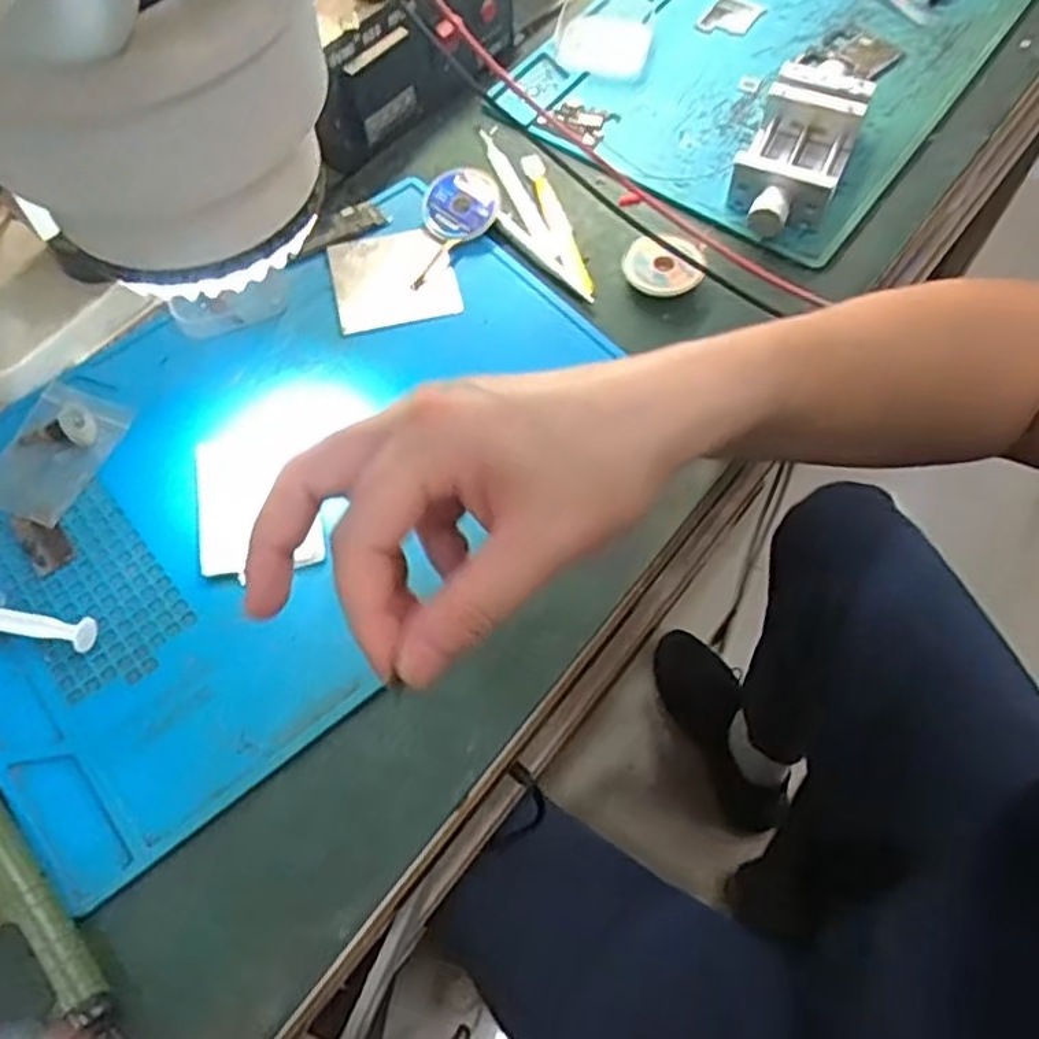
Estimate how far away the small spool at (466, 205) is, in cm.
49.1
